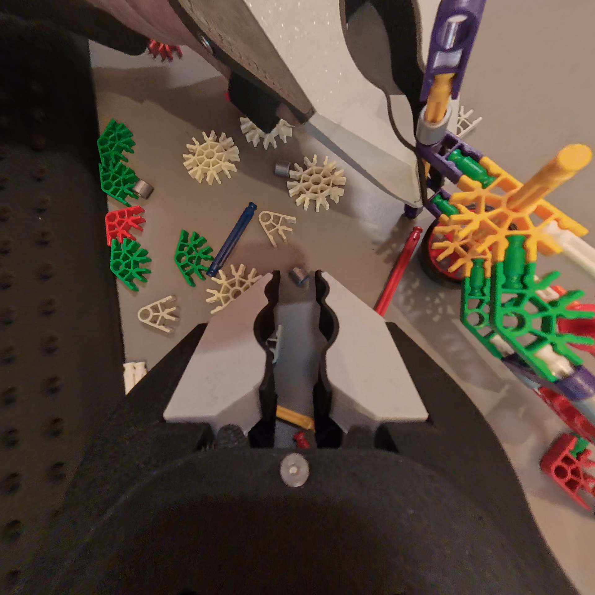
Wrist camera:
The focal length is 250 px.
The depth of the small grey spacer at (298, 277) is 153 mm.
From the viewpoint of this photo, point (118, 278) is 164 mm away.
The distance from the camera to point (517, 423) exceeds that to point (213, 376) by 63 mm.
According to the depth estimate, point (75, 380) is 136 mm from the camera.
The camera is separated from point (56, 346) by 139 mm.
